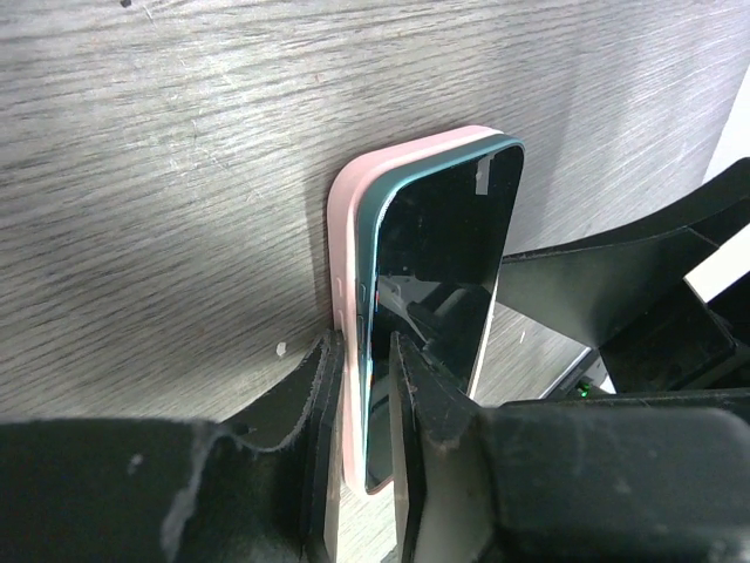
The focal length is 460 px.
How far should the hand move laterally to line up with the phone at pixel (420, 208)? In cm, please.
1.6 cm right.
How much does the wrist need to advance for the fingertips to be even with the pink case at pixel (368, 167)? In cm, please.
2.0 cm.
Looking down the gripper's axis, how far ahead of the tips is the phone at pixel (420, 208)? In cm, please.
1.6 cm.
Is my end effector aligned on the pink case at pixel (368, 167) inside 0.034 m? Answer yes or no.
No.
